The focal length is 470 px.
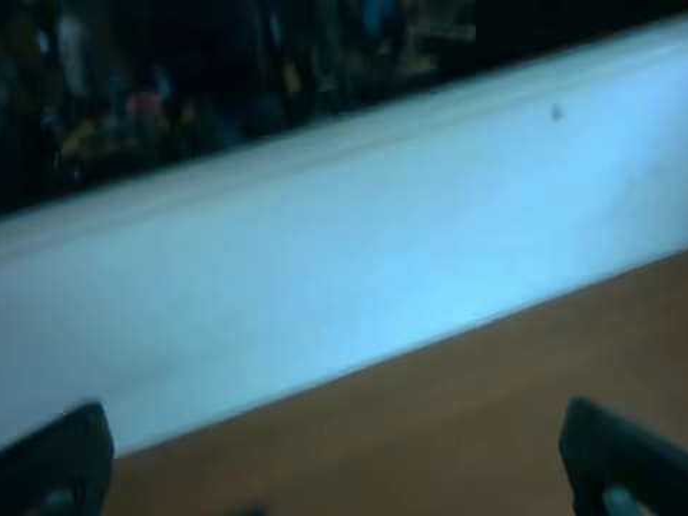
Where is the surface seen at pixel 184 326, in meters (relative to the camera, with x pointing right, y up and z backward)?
(-0.224, -0.095, -0.647)

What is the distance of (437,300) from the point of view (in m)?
0.753

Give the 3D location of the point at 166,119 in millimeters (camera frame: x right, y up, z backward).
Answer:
(-212, 166, -554)

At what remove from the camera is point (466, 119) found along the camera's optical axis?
62.1 cm

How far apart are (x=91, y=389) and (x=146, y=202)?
295 mm

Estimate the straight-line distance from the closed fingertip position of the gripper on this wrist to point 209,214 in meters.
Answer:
0.524

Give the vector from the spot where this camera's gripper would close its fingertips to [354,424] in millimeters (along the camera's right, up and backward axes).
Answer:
(17, -208, -579)

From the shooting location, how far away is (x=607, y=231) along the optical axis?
788 mm

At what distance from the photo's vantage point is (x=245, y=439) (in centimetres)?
69.1

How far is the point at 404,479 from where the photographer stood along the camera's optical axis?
0.591 m

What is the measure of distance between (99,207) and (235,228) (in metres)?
0.162

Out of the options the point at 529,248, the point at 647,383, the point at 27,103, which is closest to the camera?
the point at 27,103

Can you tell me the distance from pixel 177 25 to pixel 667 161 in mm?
756

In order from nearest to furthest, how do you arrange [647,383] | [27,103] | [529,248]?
[27,103] < [647,383] < [529,248]

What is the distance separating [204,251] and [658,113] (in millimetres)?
697

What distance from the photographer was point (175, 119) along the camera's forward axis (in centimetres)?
55.6

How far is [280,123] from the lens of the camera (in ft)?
1.929

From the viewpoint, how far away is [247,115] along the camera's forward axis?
57.5cm

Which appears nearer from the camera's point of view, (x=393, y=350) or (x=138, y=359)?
(x=138, y=359)

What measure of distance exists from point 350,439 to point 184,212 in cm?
38.4

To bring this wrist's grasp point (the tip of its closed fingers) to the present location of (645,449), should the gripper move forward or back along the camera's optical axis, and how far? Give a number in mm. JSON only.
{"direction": "back", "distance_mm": 24}

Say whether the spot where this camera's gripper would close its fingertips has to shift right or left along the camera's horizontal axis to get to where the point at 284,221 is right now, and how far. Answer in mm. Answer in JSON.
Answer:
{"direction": "left", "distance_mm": 77}

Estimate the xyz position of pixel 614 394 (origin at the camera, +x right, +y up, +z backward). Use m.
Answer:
(0.370, -0.188, -0.636)

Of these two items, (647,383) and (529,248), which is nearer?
(647,383)

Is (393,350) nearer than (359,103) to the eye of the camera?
No

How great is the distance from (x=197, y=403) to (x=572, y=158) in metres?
0.682

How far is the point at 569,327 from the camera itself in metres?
0.753
